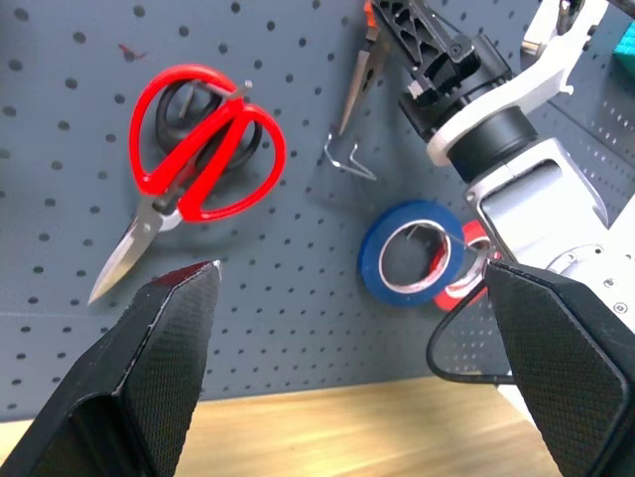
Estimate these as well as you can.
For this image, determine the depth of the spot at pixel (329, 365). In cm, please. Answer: 44.1 cm.
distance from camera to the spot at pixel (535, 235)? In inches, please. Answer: 7.5 in.
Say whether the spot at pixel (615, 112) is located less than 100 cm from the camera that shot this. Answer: Yes.
